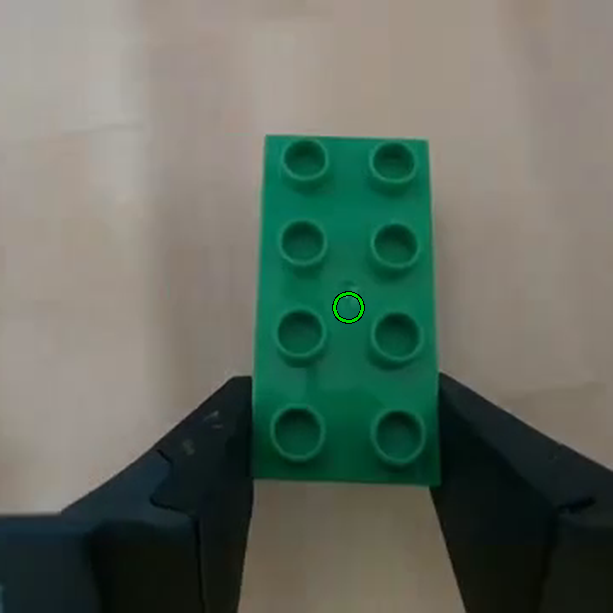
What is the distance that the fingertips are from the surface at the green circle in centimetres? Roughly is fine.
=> About 3 centimeters.
